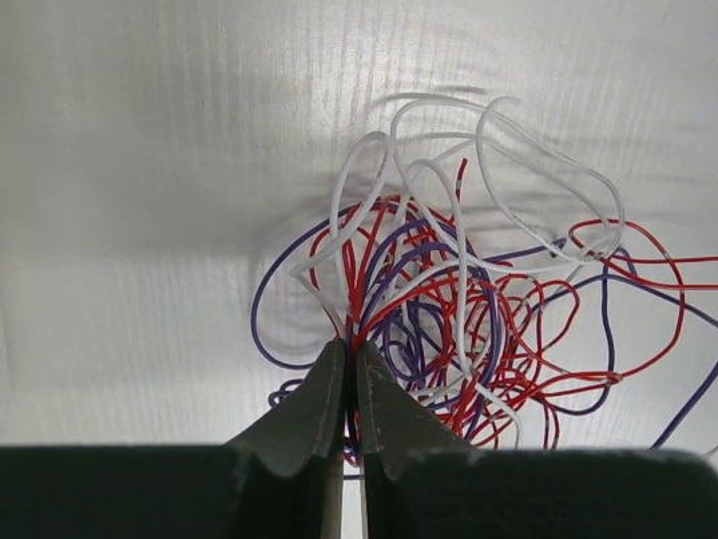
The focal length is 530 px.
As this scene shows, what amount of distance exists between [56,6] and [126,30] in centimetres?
1.8

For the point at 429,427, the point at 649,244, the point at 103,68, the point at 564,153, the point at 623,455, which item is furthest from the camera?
the point at 649,244

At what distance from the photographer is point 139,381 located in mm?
195

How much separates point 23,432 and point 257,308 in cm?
10.1

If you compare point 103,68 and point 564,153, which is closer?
point 103,68

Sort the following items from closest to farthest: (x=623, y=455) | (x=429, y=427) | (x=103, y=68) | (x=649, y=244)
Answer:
1. (x=623, y=455)
2. (x=429, y=427)
3. (x=103, y=68)
4. (x=649, y=244)

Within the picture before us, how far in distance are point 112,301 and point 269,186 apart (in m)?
0.07

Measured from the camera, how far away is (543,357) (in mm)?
234

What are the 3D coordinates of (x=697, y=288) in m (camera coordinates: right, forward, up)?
(0.154, 0.237, -0.009)

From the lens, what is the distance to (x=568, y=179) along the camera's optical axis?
0.20m

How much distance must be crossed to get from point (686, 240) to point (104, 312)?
0.775ft

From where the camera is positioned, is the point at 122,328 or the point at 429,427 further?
the point at 122,328

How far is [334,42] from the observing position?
16.4 cm

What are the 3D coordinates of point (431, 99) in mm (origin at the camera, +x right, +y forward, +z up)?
(24, 178, 57)

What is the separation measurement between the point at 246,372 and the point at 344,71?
4.54 inches

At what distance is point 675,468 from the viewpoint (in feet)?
0.11

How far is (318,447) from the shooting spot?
76mm

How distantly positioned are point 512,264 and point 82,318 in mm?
162

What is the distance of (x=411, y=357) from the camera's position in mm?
204

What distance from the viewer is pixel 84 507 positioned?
3.1cm

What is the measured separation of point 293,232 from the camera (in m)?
0.18

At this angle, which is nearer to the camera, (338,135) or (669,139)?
(338,135)

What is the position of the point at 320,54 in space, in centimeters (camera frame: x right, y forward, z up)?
(-1.2, 16.4, 6.6)
